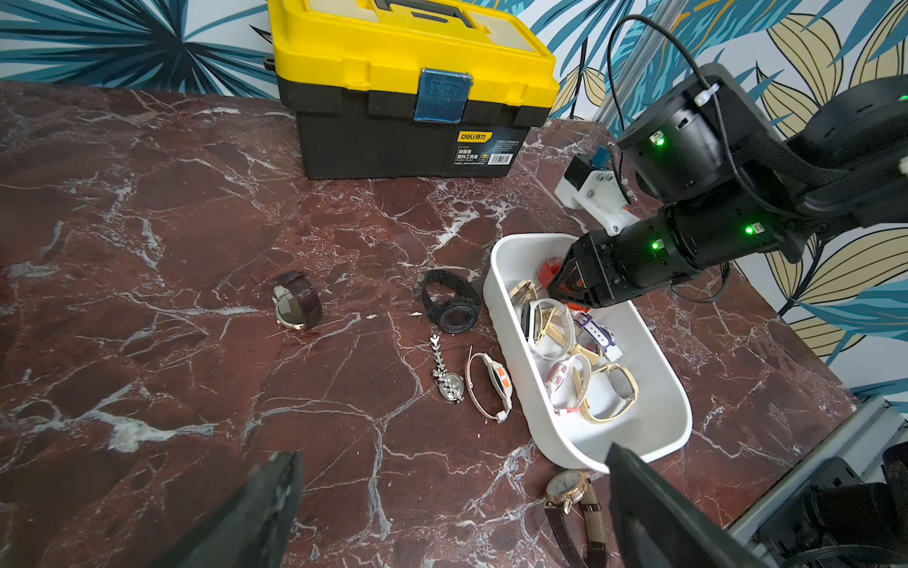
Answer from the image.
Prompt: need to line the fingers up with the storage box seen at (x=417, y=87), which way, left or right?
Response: left

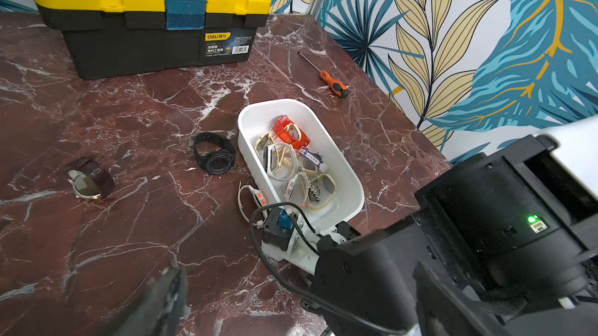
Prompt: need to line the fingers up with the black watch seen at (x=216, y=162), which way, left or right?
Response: left

